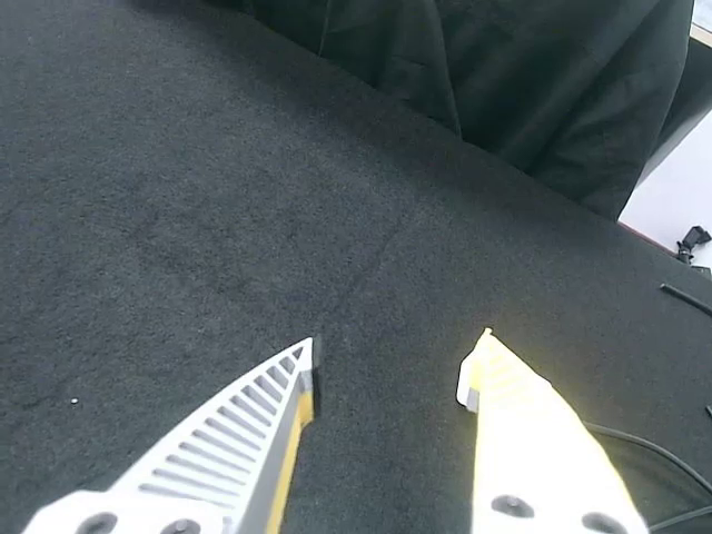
[request] Depth reading at point (656,185)? A rough figure will do.
[reply] 1414mm
[request] point (184,408) or point (111,95) nearer to camera
[reply] Point (184,408)
[request] depth of point (487,216)
A rough figure will do.
[reply] 388mm
[request] Point (366,431) and point (39,457): which is further from the camera?
[reply] Point (366,431)
[request] What is the depth value of point (456,330)? A rough figure will do.
[reply] 307mm
